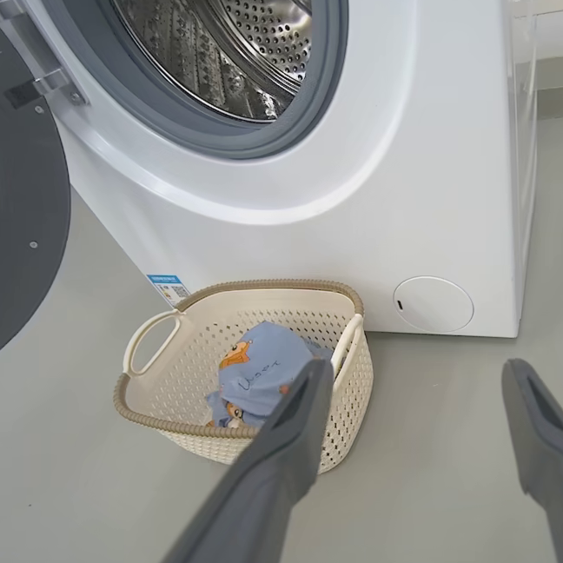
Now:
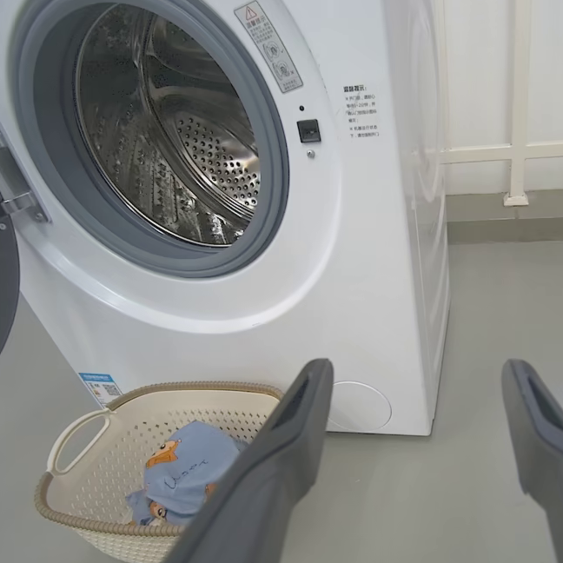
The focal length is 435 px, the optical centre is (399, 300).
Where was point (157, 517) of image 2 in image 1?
[234, 417]
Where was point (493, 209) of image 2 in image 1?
out of view
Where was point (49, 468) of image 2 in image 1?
[126, 369]
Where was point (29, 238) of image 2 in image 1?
[69, 124]
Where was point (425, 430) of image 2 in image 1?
[511, 331]
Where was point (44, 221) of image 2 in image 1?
[82, 103]
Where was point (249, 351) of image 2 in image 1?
[314, 244]
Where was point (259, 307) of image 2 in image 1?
[320, 192]
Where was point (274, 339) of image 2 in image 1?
[340, 229]
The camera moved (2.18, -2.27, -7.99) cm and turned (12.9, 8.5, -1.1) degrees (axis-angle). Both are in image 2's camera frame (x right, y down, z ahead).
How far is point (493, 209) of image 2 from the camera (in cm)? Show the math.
Same point in image 1: out of view, so can't triangulate
Depth ≈ 125.8 cm
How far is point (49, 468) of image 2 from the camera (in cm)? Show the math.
Same point in image 1: (126, 369)
Lens distortion: too large to triangulate
Depth ≈ 52.0 cm
